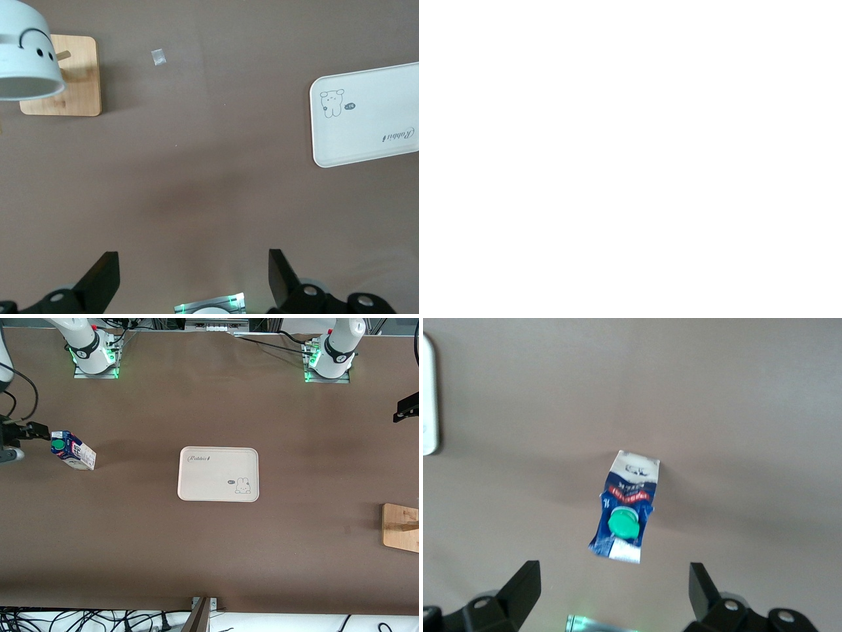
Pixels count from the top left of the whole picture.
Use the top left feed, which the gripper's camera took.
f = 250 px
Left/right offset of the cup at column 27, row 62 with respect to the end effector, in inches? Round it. 7 in left, roughly.
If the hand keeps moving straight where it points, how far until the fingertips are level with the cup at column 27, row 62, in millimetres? About 114 mm, forward only.
